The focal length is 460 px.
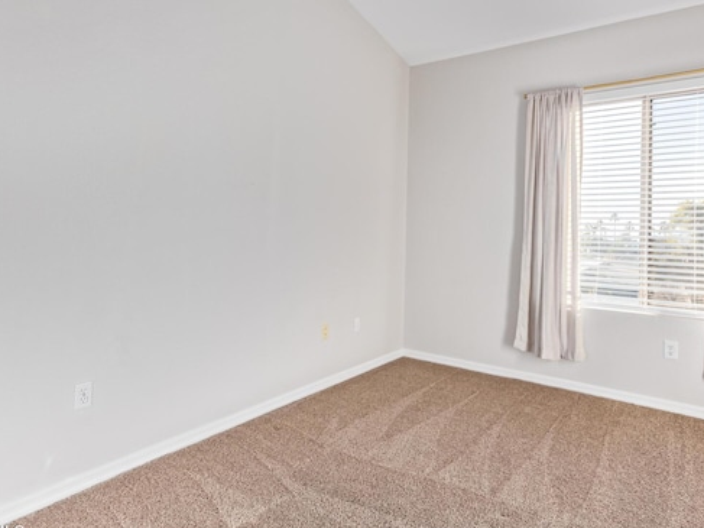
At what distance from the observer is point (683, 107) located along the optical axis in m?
2.96

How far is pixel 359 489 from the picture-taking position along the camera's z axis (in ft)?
6.92

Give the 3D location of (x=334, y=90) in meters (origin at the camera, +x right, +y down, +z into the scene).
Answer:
(-0.12, -1.33, 3.48)

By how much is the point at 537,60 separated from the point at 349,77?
151cm

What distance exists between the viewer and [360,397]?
331 cm

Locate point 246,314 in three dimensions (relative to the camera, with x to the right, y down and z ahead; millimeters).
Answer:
(-645, 310, 2899)

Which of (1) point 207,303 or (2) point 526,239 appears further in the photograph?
(2) point 526,239

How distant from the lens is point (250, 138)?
2858 mm

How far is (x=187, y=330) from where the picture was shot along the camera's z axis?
259 centimetres

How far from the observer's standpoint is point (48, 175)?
2.02m

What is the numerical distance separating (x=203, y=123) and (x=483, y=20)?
7.60 feet

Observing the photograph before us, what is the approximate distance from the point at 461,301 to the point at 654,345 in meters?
1.49

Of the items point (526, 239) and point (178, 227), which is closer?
point (178, 227)

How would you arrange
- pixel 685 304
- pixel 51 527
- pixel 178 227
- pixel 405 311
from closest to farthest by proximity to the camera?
pixel 51 527 → pixel 178 227 → pixel 685 304 → pixel 405 311

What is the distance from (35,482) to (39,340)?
0.59 metres

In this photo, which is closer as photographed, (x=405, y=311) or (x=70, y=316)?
(x=70, y=316)

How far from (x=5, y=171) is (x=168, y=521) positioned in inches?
60.1

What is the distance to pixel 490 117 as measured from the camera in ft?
12.4

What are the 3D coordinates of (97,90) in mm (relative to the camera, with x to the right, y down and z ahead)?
(-1147, -790, 2144)

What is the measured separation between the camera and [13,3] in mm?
1883

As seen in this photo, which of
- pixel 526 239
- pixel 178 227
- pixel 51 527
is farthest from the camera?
pixel 526 239

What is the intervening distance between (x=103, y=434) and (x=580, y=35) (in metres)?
4.00

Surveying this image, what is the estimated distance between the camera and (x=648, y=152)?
309 cm
